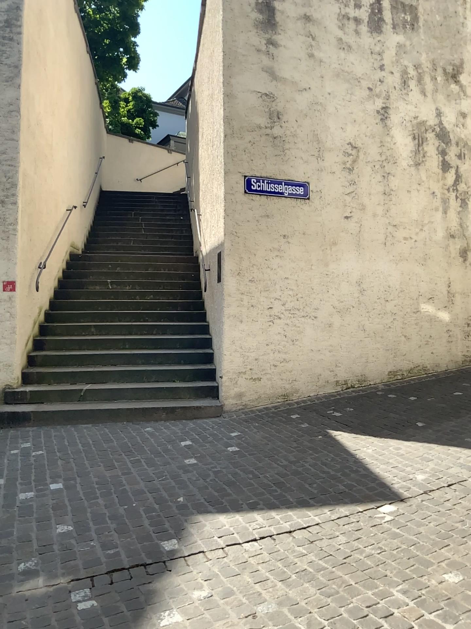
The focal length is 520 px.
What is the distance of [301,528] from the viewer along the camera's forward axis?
3305 mm

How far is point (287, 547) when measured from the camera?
3061mm

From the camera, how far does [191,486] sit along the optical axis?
13.0ft

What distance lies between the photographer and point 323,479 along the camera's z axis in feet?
13.3

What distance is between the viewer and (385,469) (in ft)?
13.7

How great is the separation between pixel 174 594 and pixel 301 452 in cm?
221

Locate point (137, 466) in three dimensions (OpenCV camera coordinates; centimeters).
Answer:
(-82, 127, 433)

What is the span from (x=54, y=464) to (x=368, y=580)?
9.10ft

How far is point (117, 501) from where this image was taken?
12.2 ft

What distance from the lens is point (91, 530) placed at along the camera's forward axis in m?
3.30

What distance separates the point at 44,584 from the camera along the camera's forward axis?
2.74 meters

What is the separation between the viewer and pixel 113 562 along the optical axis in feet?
9.66

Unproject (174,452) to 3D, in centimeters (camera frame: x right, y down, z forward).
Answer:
(-56, 125, 469)

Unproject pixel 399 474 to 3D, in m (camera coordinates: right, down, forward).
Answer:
(1.28, 1.26, 4.09)
